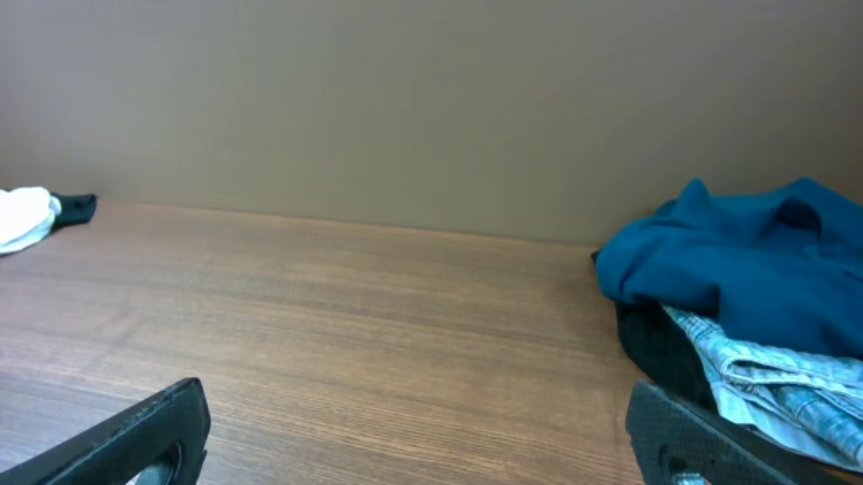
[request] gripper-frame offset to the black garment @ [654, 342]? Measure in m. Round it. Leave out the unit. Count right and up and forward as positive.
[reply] 0.19, -0.16, 0.23
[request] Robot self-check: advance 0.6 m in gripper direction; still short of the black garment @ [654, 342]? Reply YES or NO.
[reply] NO
